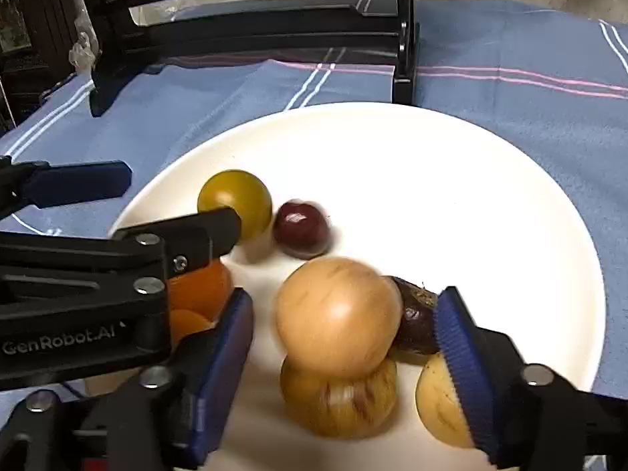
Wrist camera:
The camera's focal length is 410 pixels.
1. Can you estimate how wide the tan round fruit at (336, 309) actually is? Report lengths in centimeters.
4.2 cm.
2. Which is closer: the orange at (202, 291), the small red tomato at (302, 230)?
The orange.
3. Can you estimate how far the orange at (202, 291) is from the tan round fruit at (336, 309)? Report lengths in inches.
3.3 in.
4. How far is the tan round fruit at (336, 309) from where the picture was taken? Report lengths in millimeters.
127 mm.
